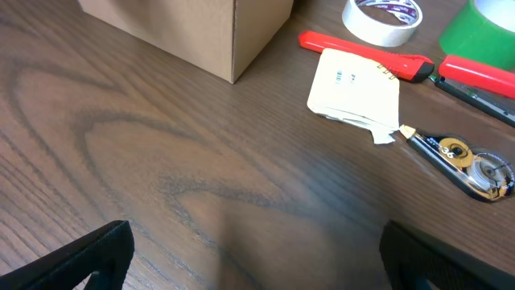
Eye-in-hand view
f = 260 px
Q1. Suppose the white tape roll at 380,33 leans over sideways onto the green tape roll at 475,39. Which side of the white tape roll at 380,33 should be propped, left or right, camera's view?
A1. right

Q2. To carry something from the green tape roll at 475,39 over to the white tape roll at 380,33, which direction in the camera image does the arm travel, left or right?
A2. left

